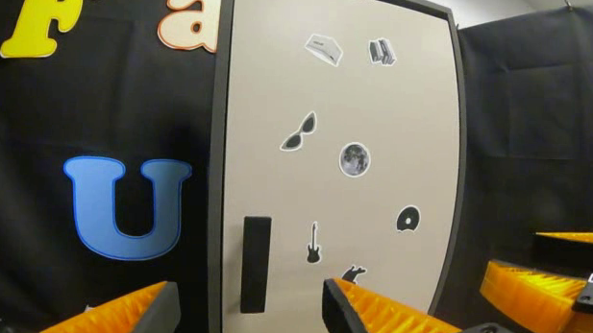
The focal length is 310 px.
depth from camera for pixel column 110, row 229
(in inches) 25.7
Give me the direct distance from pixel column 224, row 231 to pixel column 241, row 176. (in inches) 3.1
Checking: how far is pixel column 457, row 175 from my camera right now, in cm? 43.1
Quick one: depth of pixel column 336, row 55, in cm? 37.0
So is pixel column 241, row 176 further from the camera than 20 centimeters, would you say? yes
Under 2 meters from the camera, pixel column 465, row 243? yes
